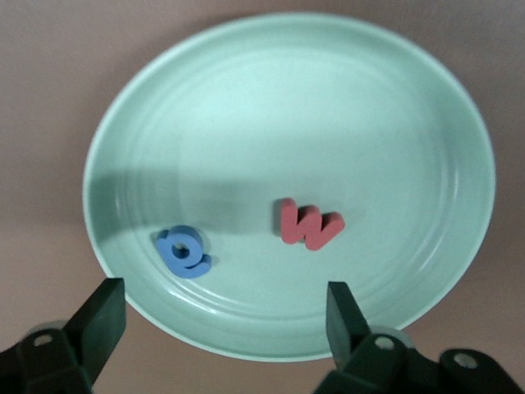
(1) The green plate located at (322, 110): how do the jaws need to move on all three axes to get there?
1: left 45 millimeters, down 83 millimeters, forward 33 millimeters
2: left 45 millimeters, up 83 millimeters, forward 33 millimeters
3: right 45 millimeters, up 83 millimeters, forward 33 millimeters
4: right 45 millimeters, down 83 millimeters, forward 33 millimeters
Solution: 3
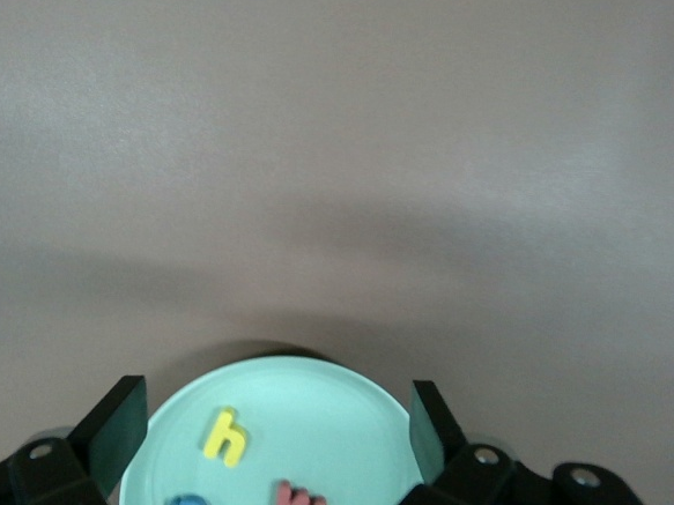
(2) The green plate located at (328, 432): how do the jaws need to move on all three axes to get there?
1: right 24 millimeters, down 84 millimeters, forward 129 millimeters
2: left 24 millimeters, down 84 millimeters, forward 129 millimeters
3: left 24 millimeters, up 84 millimeters, forward 129 millimeters
4: right 24 millimeters, up 84 millimeters, forward 129 millimeters
Solution: 1
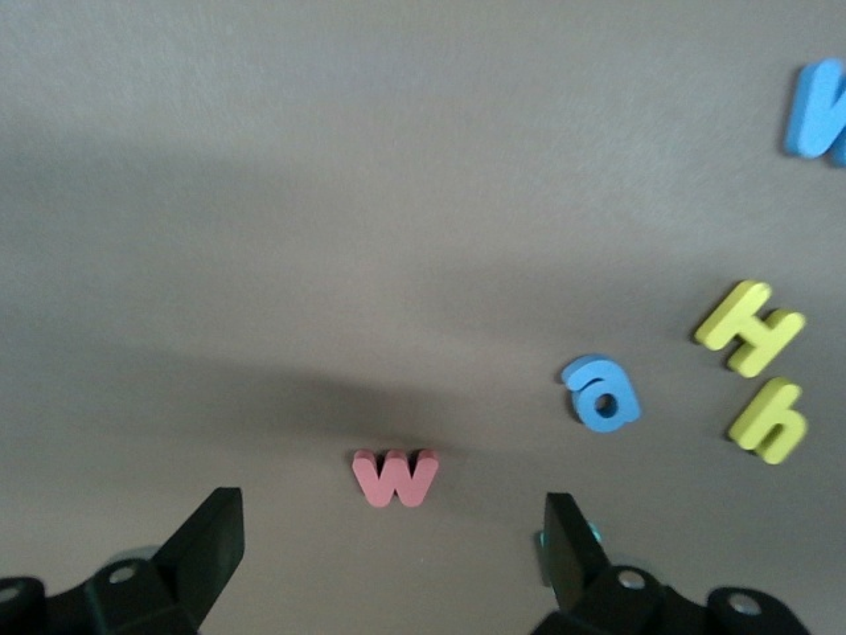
(3) The small blue foam letter located at (606, 404): how do the jaws need to move on all three axes to get there?
1: right 87 millimeters, down 22 millimeters, forward 59 millimeters
2: left 87 millimeters, down 22 millimeters, forward 59 millimeters
3: right 87 millimeters, up 22 millimeters, forward 59 millimeters
4: left 87 millimeters, up 22 millimeters, forward 59 millimeters
Solution: 3
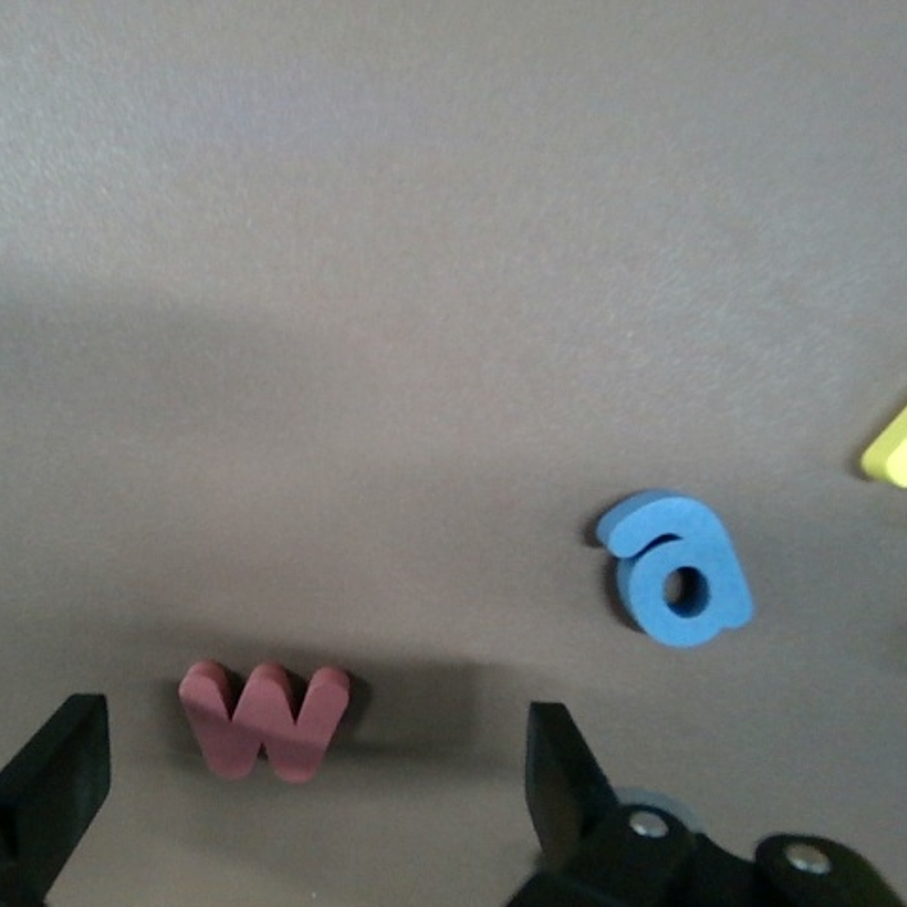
(4) The small blue foam letter: how do the jaws need to move on all three axes to get there?
1: left 72 millimeters, up 48 millimeters, back 10 millimeters
2: right 72 millimeters, up 48 millimeters, back 10 millimeters
3: right 72 millimeters, down 48 millimeters, back 10 millimeters
4: left 72 millimeters, down 48 millimeters, back 10 millimeters
Solution: 2
